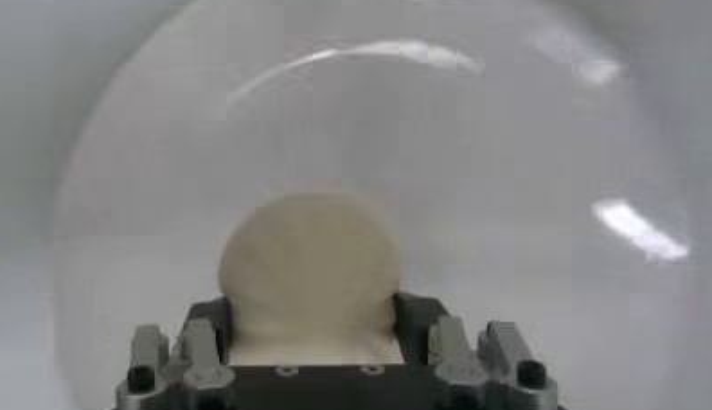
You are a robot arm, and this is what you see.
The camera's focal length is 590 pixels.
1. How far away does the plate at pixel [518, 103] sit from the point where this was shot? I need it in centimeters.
31 cm from the camera.
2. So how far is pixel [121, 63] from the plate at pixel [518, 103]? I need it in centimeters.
I'd say 20 cm.
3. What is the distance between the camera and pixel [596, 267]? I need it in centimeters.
Maybe 33 cm.
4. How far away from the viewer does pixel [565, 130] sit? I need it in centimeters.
Maybe 31 cm.
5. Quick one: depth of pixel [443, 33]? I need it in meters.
Approximately 0.29 m.
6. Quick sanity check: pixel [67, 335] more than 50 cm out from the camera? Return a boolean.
false
